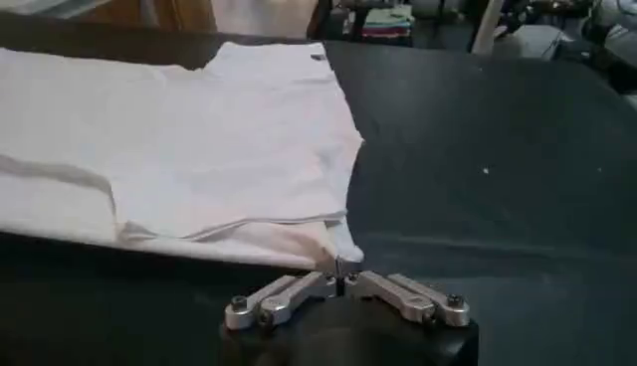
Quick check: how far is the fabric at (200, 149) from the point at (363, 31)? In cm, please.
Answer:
134.7 cm
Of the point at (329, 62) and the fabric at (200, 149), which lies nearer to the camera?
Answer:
the fabric at (200, 149)
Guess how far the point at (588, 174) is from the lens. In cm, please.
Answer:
35.2 cm
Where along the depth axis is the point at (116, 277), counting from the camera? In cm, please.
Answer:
25.0 cm
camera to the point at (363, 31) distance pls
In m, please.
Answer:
1.465 m
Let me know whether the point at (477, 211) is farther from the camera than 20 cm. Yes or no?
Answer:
yes
